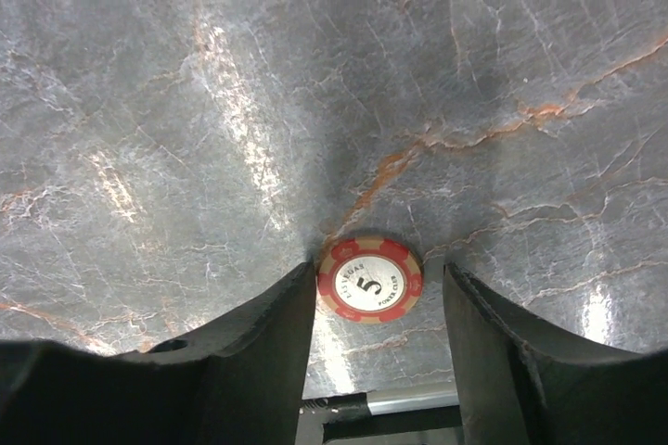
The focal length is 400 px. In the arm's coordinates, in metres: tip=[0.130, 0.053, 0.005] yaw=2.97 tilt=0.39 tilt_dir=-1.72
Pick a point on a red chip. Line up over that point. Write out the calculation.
Red chip: at (369, 278)
Where the gripper would land: (378, 268)
Error right in the picture: about -0.003 m
Error up in the picture: about -0.004 m
Picture right, in the arm's axes = (cos(yaw), sin(yaw)) = (cos(2.97), sin(2.97)) = (-0.985, 0.171)
Picture up, in the arm's axes = (-sin(yaw), cos(yaw)) = (-0.171, -0.985)
Move = error right * picture right + error up * picture up = -0.003 * (-0.985, 0.171) + (-0.004) * (-0.171, -0.985) = (0.004, 0.003) m
New position = tip + move = (0.130, 0.053) + (0.004, 0.003) = (0.134, 0.056) m
Length of the move = sqrt(0.004^2 + 0.003^2) = 0.005 m
Lined up to begin with (within 0.02 m)? 0.005 < 0.02, so yes
